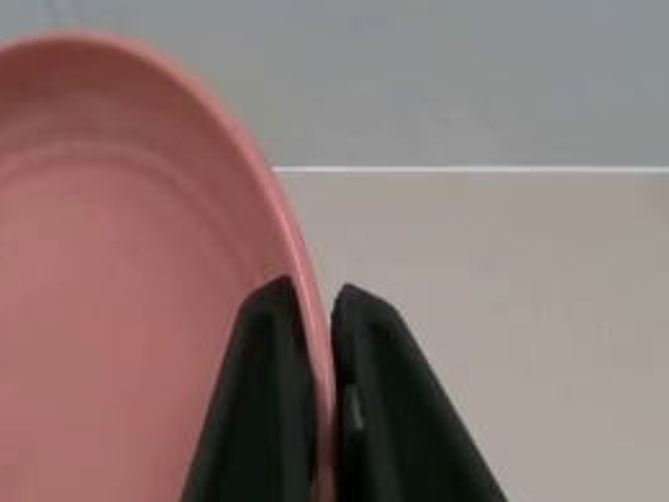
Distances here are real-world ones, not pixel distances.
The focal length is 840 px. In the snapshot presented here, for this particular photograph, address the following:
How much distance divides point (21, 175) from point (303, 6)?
57.4cm

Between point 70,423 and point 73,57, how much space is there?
7.3cm

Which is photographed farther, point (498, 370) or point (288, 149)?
point (288, 149)

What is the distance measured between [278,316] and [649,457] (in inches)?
15.77

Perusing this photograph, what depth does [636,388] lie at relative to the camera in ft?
1.658

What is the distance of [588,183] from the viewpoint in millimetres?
721

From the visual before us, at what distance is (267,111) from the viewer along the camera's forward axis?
0.793m

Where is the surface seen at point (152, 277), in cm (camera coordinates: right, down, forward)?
(-3.5, 0.5, 15.9)

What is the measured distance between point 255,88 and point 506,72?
22.4 centimetres

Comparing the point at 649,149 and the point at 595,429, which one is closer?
the point at 595,429

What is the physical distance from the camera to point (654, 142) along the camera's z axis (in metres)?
0.712

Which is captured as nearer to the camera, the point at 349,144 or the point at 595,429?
the point at 595,429

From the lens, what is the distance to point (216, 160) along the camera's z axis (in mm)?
148

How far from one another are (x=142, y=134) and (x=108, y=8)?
0.648 meters

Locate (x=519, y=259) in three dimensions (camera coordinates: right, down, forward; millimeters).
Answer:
(133, 8, 635)

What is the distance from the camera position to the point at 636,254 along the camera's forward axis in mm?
623

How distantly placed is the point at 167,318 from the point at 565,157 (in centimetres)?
63.2

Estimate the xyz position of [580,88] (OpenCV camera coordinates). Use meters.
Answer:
(0.192, -0.128, 0.702)

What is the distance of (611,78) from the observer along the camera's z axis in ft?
2.268

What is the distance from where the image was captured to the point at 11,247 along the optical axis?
0.180m

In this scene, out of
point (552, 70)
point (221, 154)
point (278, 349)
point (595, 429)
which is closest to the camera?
point (278, 349)

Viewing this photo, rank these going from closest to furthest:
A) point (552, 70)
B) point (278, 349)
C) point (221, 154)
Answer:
point (278, 349) → point (221, 154) → point (552, 70)

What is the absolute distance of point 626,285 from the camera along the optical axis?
0.594 meters
